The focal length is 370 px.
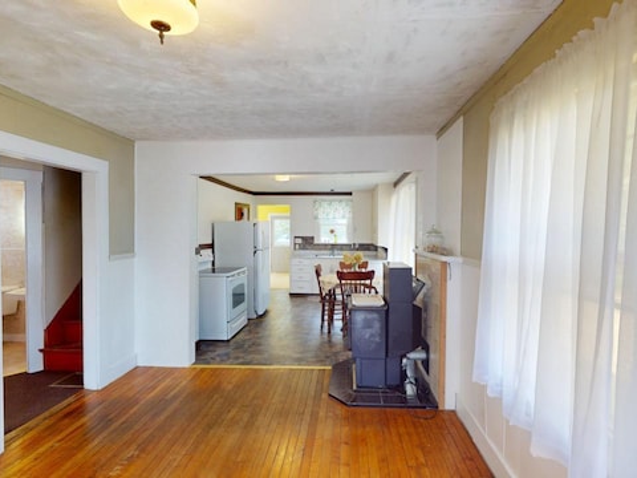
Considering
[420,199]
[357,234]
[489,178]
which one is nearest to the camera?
[489,178]

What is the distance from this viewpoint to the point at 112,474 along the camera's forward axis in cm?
221

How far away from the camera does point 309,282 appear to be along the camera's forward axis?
7.86 meters

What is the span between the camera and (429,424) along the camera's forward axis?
273 centimetres

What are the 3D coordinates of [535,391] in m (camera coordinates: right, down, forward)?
(0.88, 0.61, 1.46)

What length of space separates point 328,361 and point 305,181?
12.3ft

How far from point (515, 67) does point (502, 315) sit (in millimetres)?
1326

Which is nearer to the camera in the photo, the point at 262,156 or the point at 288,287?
the point at 262,156

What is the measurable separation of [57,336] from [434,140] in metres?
4.36

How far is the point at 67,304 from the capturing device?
13.1 feet

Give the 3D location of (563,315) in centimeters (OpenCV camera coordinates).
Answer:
(94, 29, 137)

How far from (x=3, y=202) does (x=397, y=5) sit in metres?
5.30

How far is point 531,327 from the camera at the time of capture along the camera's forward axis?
5.21 feet

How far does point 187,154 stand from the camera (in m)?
3.82

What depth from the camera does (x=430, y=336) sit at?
3174mm

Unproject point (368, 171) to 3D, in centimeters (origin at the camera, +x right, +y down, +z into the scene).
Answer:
(52, -69, 376)

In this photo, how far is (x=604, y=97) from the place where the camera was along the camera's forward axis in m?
1.13

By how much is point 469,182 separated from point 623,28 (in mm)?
1574

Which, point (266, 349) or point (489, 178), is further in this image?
point (266, 349)

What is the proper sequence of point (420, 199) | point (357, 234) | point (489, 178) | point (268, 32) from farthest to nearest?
point (357, 234), point (420, 199), point (489, 178), point (268, 32)

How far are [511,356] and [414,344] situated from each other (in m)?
1.56

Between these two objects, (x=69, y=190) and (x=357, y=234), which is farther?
(x=357, y=234)

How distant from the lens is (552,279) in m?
1.40
